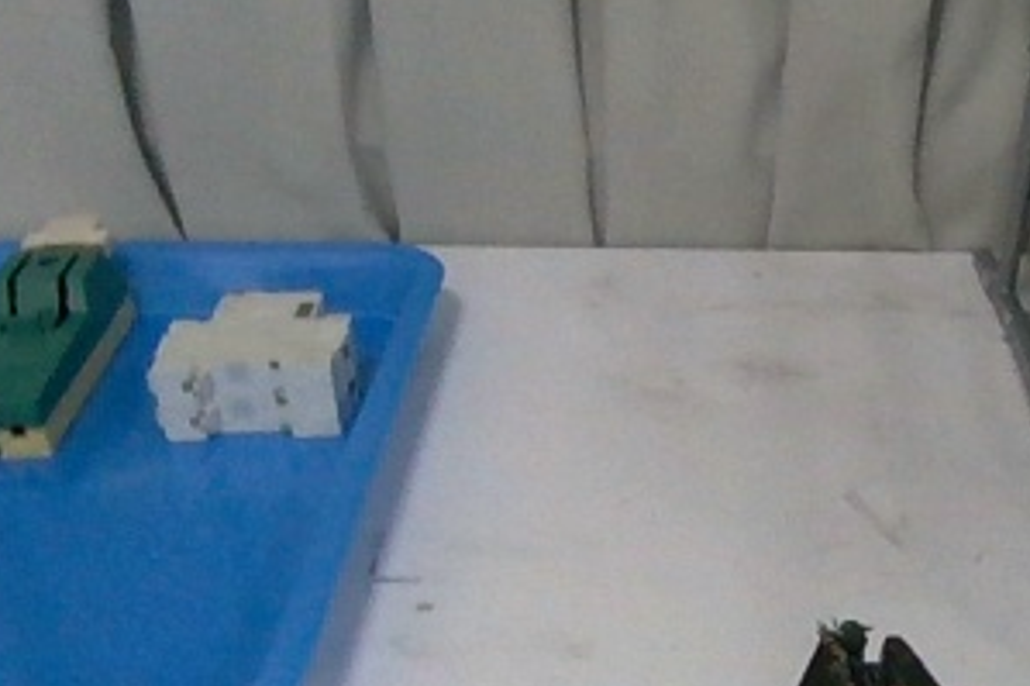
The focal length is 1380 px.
width of the white block at (249, 370)? Give it in inches. Return JSON.
=> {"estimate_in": 3.2}
What distance separates the green block at (32, 356) from the camera? Give it in inches. Return JSON.
=> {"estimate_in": 22.7}
